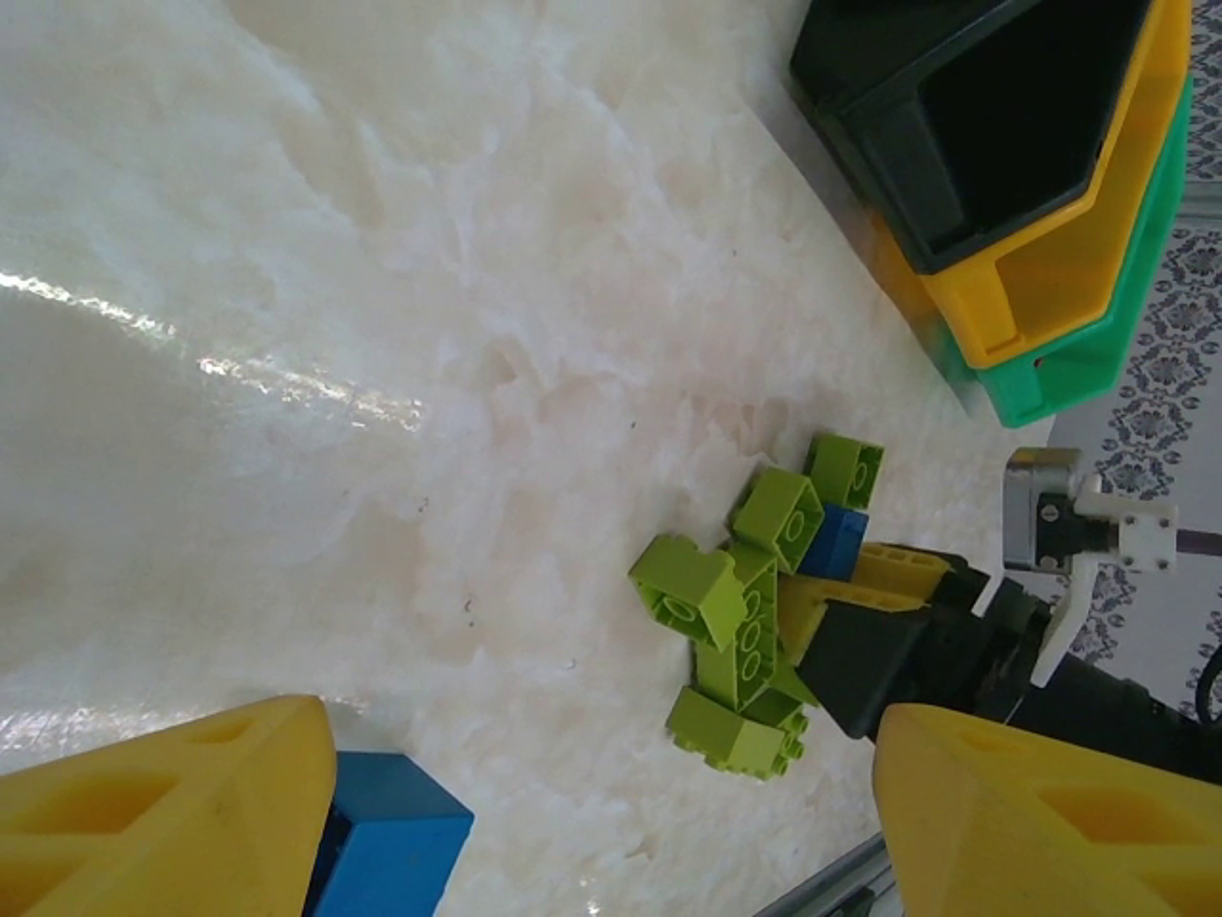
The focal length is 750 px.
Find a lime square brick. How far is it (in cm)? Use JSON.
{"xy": [778, 520], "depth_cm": 29.7}
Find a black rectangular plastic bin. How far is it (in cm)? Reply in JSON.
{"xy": [961, 109], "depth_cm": 32.4}
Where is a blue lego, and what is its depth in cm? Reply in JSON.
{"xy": [396, 831], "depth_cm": 17.0}
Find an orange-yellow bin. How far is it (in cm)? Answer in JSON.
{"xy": [1037, 285], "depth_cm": 40.2}
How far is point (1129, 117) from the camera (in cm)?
39.4
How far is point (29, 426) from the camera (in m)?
0.125
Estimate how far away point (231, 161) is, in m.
0.138
